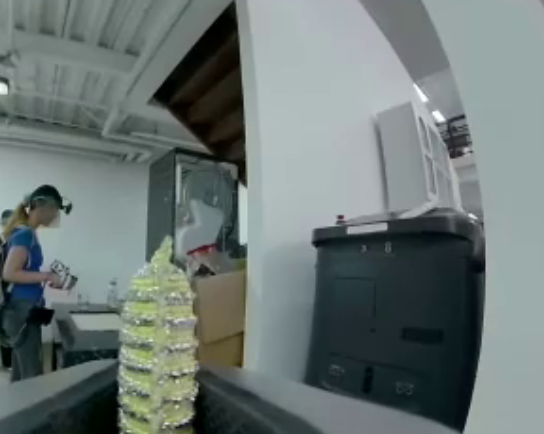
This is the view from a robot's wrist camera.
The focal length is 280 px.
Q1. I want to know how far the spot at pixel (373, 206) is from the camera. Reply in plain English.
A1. About 1.98 m from the camera.

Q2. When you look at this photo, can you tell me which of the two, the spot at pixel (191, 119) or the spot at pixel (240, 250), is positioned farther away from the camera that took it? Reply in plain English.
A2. Looks like the spot at pixel (191, 119).

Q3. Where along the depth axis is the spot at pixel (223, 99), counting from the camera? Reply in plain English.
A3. The camera is 2.50 m from the spot at pixel (223, 99).

